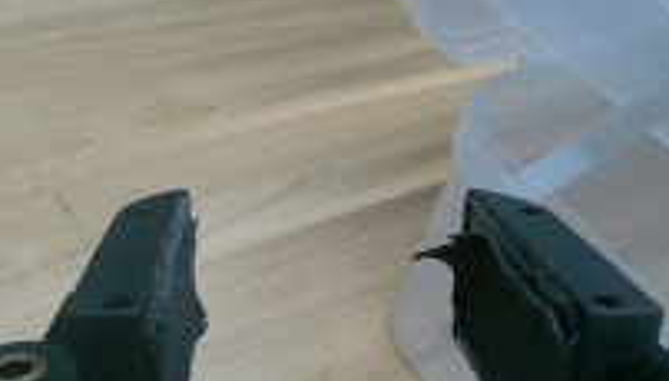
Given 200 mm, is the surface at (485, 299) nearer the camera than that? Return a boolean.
True
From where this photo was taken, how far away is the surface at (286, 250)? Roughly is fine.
311 mm.
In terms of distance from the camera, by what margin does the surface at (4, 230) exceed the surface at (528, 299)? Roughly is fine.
194 mm.
